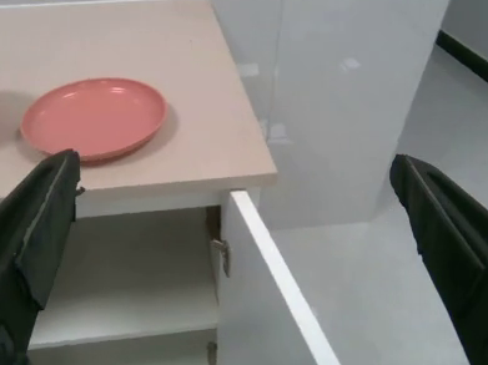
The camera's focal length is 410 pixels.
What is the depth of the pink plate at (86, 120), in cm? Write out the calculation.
True span ≈ 16.6 cm
Endpoints: (21, 128), (165, 112)
Span in the image = √((165 − 21)² + (128 − 112)²) = 145 px
Depth = focal length × true span / span in the image = 410 × 16.6 / 145 = 46.9 cm
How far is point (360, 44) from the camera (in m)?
0.999
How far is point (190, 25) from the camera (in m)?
0.753
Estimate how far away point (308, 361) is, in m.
0.327
